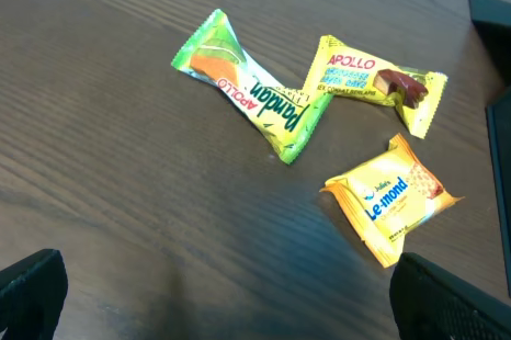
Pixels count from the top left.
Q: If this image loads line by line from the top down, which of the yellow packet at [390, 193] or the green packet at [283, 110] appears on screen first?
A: The green packet.
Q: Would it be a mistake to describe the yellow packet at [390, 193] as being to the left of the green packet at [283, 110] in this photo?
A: Yes.
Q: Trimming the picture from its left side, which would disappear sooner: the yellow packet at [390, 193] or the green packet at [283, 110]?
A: The green packet.
